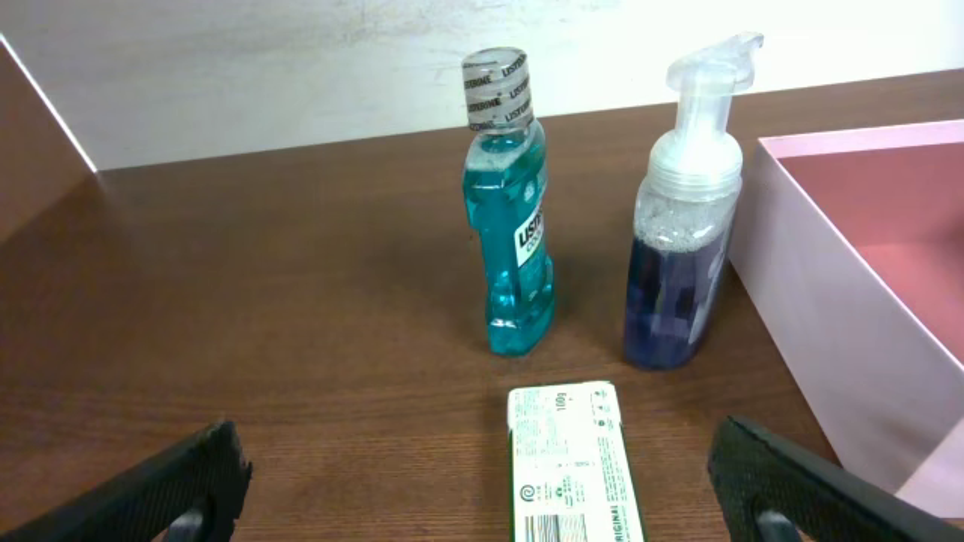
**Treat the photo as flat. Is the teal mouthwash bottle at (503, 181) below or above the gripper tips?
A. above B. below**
A. above

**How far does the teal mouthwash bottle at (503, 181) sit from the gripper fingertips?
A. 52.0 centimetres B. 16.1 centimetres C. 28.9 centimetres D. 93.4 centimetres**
B. 16.1 centimetres

